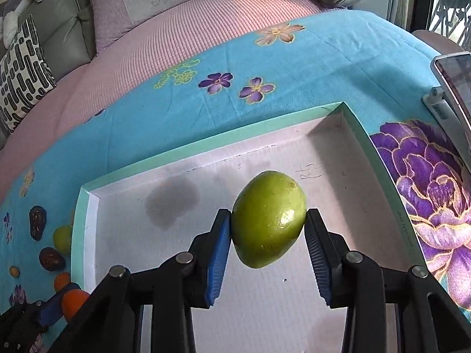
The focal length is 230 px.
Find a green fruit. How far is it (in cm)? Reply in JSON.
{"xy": [270, 207], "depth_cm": 10.7}
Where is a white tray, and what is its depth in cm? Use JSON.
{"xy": [270, 327], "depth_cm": 12.8}
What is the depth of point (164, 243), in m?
0.176
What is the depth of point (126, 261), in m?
0.172
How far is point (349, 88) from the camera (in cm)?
23.0
